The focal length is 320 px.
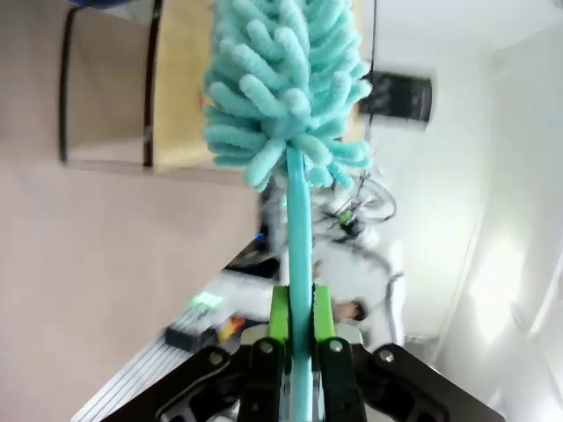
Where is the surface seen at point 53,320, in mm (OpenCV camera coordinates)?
(-318, 146, 347)

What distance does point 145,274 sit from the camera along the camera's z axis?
55.6 centimetres

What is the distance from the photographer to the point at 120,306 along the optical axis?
0.492m

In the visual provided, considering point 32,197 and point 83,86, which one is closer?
point 32,197

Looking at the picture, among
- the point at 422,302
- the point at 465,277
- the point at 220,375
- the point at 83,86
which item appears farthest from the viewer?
the point at 422,302

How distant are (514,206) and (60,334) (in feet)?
10.778

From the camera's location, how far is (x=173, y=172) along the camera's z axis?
1.979 ft

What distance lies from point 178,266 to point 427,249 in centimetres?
344.2

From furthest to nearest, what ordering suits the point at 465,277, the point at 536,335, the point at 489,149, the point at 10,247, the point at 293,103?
1. the point at 465,277
2. the point at 489,149
3. the point at 536,335
4. the point at 10,247
5. the point at 293,103

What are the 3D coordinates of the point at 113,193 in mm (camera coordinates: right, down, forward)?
(-263, -34, 449)

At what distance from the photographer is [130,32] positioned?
15.80 inches

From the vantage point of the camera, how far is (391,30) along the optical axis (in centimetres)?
290.2

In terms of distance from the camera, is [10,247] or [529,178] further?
[529,178]

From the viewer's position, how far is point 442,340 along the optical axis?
3868 millimetres

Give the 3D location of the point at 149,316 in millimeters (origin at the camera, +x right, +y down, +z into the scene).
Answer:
(-265, 201, 582)

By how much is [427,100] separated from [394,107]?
0.044m

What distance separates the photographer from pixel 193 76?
0.335 metres

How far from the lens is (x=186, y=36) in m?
0.300

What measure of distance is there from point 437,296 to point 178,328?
361.1 cm

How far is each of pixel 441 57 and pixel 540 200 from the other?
180.3 cm

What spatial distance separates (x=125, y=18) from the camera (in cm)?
38.3

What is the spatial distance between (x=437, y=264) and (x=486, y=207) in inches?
36.01
